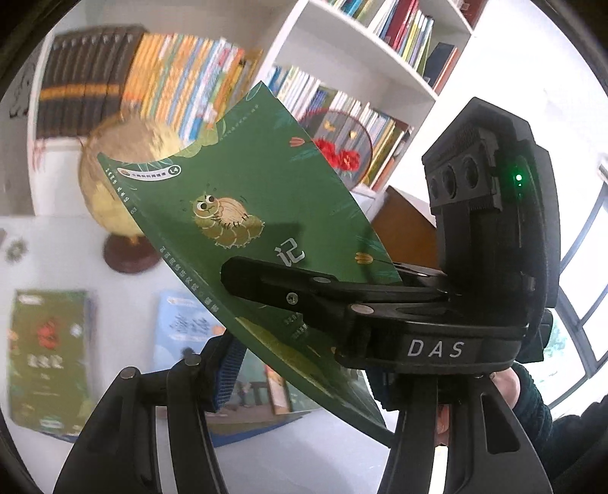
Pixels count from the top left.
Report the depth value at the point at [391, 382].
6.9 cm
I need to know: is the point at [143, 275] nearer the camera than the point at [457, 184] is? Write 1 for yes and 0 for no.
0
Less than 50 cm from the camera: is that where the point at [160, 367] is? Write 1 for yes and 0 for no.
1
What is the distance between the camera and the point at [182, 83]?
32.4 cm
How far away from the viewer does the point at [152, 249] sit?
39.1 cm
Depth to the point at [235, 101], please.
41.1 cm
